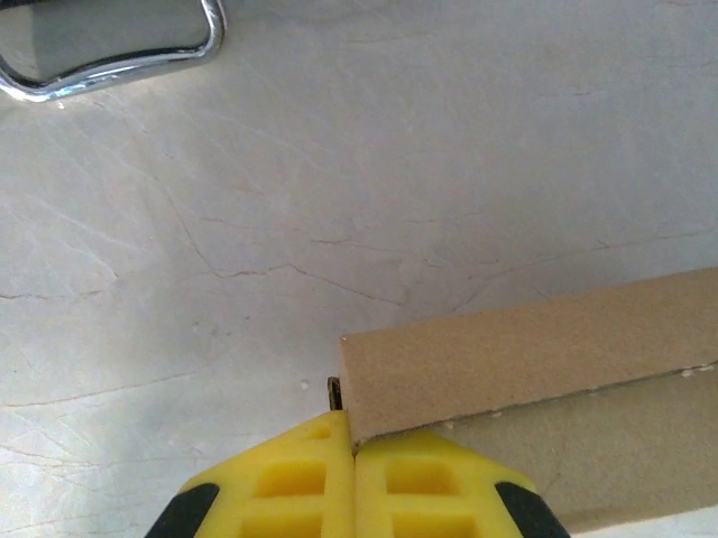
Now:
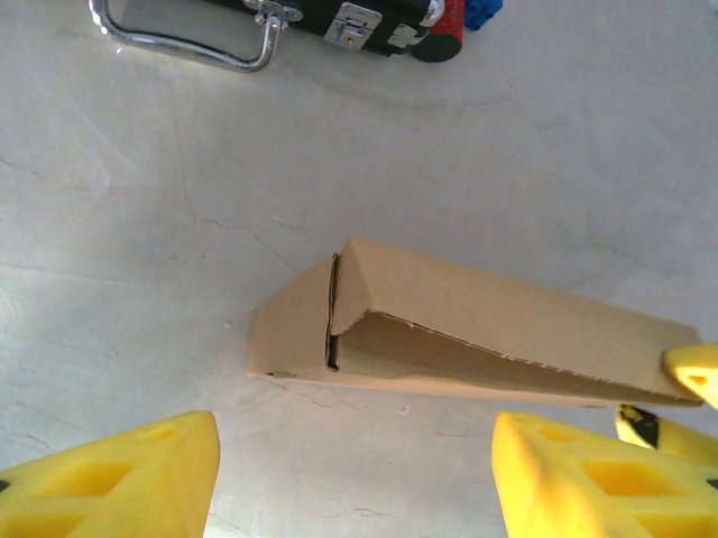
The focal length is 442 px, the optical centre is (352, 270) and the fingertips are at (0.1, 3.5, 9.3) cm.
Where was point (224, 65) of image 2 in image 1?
[176, 65]
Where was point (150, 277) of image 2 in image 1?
[200, 362]
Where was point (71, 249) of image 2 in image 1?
[109, 362]
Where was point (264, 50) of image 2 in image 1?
[211, 22]
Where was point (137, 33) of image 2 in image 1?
[61, 78]
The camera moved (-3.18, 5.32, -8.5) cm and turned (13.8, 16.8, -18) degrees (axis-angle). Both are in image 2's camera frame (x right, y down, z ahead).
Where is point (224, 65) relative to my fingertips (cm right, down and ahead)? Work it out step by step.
Same point in image 1: (176, 65)
Lens distortion: small
With the camera's turn undone = (176, 65) rotated by (-13.8, -16.8, 18) degrees = (96, 97)
Shift in x = 96 - 224 = -128 px
Pixels from centre = 96 - 352 = -256 px
Depth = (focal length * move right - pixels from centre * move ahead) / shift = (442 * (-3.18) - (-256) * (-8.5)) / (-128) = (-1405.56 - 2176) / (-128) = -3581.56 / (-128) = 28.0 cm
Right of the camera = (x - centre x) * depth / focal length = (224 - 352) * 28.0 / 442 = -8.1 cm
Down from the camera = (y - centre y) * depth / focal length = (65 - 270) * 28.0 / 442 = -13.0 cm
From the fingertips = (right, down, depth) - fingertips = (-8.1, -13.0, 28.0) - (0.1, 3.5, 9.3) = (-8.2, -16.5, 18.7) cm
Between the fingers? no
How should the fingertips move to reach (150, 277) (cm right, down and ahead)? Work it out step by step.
Same point in image 1: (200, 362)
Lens distortion: small
With the camera's turn undone = (200, 362) rotated by (-13.8, -16.8, 18) degrees = (-33, 417)
Shift in x = -33 - 150 = -183 px
Pixels from centre = -33 - 352 = -385 px
Depth = (focal length * move right - pixels from centre * move ahead) / shift = (442 * (-3.18) - (-385) * (-8.5)) / (-183) = (-1405.56 - 3272.5) / (-183) = -4678.06 / (-183) = 25.6 cm
Right of the camera = (x - centre x) * depth / focal length = (150 - 352) * 25.6 / 442 = -11.7 cm
Down from the camera = (y - centre y) * depth / focal length = (277 - 270) * 25.6 / 442 = 0.4 cm
From the fingertips = (right, down, depth) - fingertips = (-11.7, 0.4, 25.6) - (0.1, 3.5, 9.3) = (-11.8, -3.1, 16.3) cm
Between the fingers? no
